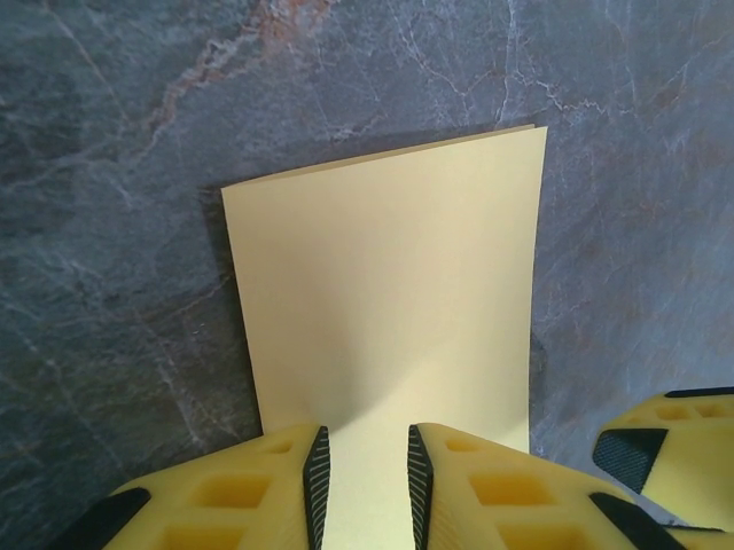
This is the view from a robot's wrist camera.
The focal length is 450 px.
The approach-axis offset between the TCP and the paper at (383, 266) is 18 millimetres.
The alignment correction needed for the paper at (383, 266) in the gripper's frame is 3 millimetres to the right and 32 millimetres up.
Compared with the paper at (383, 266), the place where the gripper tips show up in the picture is lower.
